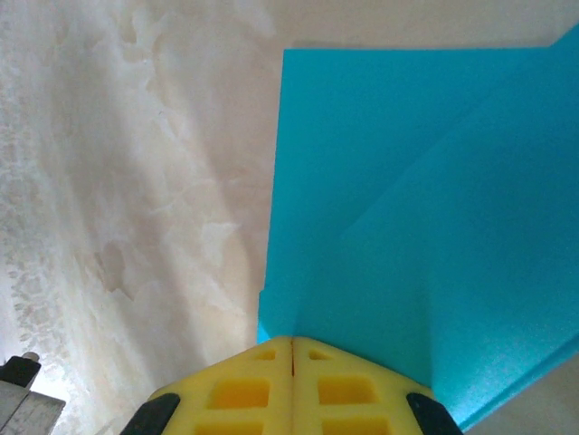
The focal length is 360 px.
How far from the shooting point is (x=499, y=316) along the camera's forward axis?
5.8 cm

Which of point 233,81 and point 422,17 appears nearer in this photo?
point 422,17

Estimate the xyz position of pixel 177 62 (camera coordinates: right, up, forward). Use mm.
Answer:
(-35, 49, 111)

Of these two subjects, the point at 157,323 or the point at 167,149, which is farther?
the point at 157,323

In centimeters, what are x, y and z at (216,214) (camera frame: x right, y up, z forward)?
(-2.2, 0.2, 11.0)

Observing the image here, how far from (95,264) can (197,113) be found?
131 mm

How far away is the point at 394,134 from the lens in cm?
6.4

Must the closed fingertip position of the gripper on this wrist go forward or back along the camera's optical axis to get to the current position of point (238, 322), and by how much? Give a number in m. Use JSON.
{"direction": "forward", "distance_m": 0.018}

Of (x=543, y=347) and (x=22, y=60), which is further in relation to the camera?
(x=22, y=60)

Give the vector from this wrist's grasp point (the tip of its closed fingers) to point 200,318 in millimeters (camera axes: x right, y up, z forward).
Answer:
(-32, 1, 33)

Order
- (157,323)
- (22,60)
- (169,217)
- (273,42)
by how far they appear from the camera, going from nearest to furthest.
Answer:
1. (273,42)
2. (169,217)
3. (157,323)
4. (22,60)

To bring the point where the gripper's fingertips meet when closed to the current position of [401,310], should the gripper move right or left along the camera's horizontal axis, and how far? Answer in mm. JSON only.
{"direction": "right", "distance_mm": 21}

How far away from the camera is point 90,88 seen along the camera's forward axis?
16.0 centimetres

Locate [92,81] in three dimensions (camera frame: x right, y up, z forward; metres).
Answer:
(-0.088, 0.063, 0.157)

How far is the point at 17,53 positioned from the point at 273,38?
0.241 metres

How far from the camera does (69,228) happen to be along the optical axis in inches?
8.55

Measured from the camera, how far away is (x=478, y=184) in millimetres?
57

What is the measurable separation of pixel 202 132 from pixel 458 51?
0.243 feet

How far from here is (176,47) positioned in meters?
0.110

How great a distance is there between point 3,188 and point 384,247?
0.410 metres

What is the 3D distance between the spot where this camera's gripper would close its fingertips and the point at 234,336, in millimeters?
28

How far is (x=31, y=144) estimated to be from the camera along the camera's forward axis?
0.248m

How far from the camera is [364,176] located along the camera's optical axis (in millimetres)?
70

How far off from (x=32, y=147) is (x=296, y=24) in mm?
249

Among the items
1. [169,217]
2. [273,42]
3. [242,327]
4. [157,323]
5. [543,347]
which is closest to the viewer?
[543,347]

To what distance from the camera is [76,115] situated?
178 millimetres
